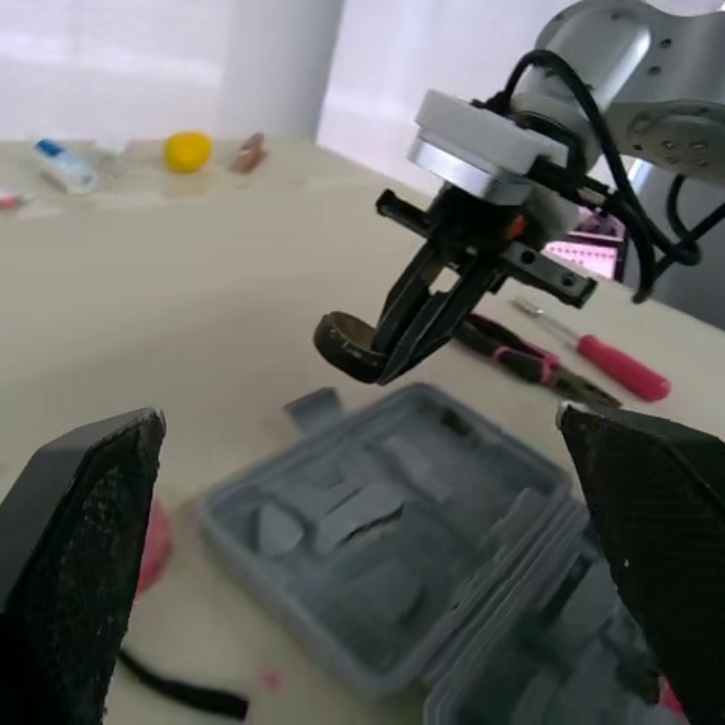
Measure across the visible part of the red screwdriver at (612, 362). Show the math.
Physical span: about 16.7 cm
Edge pixels: (515, 300), (666, 396)
Span in the image = sqrt((666 - 515)^2 + (396 - 300)^2) = 179 px
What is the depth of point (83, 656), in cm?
6.7
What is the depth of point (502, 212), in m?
0.275
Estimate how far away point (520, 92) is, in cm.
27.8
